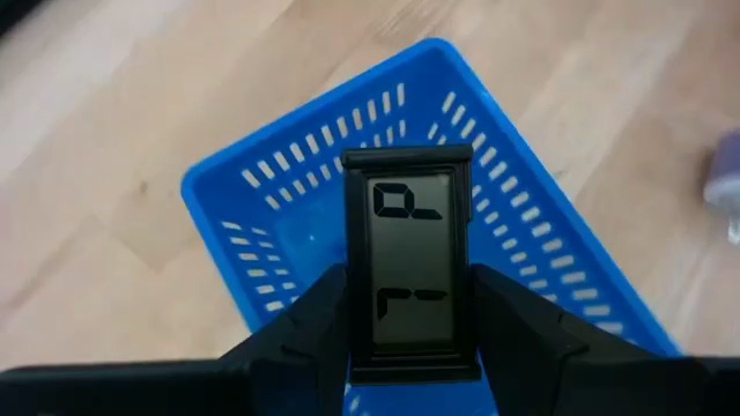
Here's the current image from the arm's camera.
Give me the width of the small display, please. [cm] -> 3.1 cm
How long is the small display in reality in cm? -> 6.0 cm
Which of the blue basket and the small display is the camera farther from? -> the blue basket
